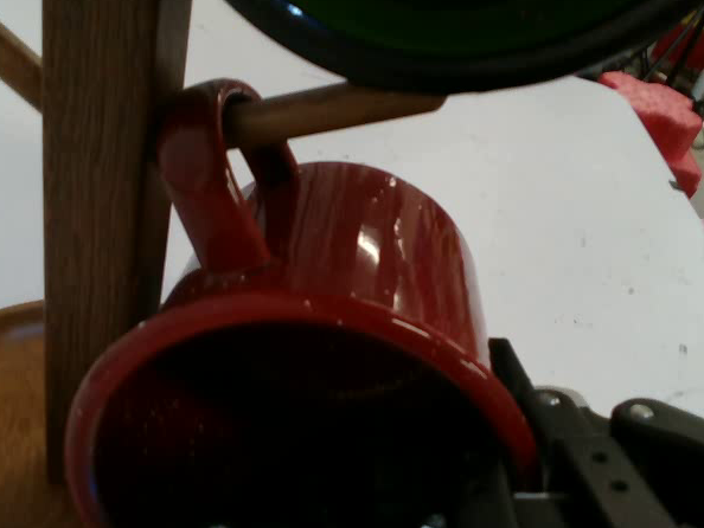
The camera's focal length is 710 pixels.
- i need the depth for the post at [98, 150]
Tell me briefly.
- Roughly 14.7 cm.
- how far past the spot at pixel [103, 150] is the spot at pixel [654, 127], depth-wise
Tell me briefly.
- 68.6 cm more distance.
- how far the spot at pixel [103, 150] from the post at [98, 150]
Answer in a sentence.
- The distance is about 0.1 cm.
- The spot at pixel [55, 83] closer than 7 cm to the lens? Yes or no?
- no
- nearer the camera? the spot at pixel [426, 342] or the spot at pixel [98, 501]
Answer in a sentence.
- It's the spot at pixel [426, 342].
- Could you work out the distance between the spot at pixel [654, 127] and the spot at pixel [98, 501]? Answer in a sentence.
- The distance is about 82.3 cm.
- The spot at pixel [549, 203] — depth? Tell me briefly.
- 49.1 cm, roughly.
